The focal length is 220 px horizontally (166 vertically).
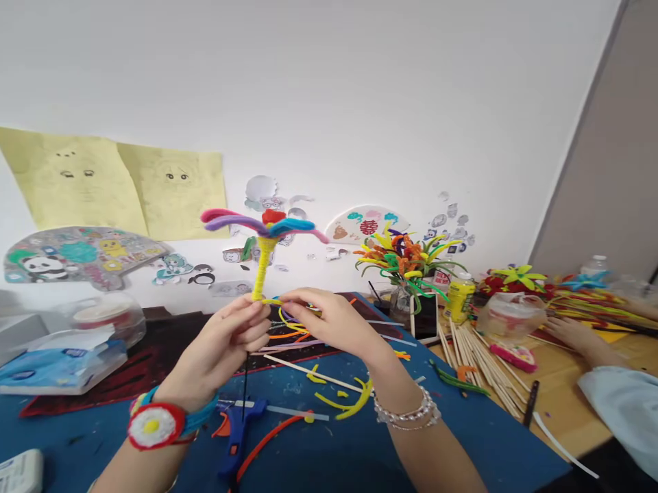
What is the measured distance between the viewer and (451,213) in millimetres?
893

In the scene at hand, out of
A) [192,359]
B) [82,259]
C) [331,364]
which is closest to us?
[192,359]

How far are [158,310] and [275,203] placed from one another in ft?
1.85

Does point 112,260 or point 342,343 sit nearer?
point 342,343

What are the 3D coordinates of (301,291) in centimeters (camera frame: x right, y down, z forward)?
(-3.2, 6.8, 24.5)

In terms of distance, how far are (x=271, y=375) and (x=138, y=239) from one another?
1.786ft

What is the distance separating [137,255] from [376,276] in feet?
2.43

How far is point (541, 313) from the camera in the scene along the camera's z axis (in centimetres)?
55.8

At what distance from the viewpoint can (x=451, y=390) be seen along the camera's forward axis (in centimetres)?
39.8

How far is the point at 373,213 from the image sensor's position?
29.98 inches

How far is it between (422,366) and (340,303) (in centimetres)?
38.1

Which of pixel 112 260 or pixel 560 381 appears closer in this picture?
pixel 560 381

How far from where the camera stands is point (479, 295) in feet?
2.90

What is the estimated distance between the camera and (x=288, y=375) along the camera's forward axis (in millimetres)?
407

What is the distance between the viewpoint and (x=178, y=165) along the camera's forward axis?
52.5 cm

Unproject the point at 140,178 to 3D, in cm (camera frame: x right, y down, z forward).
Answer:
(-45.4, -21.8, 50.1)

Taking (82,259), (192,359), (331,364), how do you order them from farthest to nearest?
(82,259) > (331,364) > (192,359)

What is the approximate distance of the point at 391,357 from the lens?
22.2 centimetres

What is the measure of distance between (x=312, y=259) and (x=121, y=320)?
1.690ft

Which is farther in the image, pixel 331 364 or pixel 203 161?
pixel 203 161

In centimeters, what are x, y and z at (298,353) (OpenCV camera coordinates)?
(-7.0, 31.9, 47.3)

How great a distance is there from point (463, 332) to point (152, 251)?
0.92 m

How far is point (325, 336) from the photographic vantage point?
22.3cm
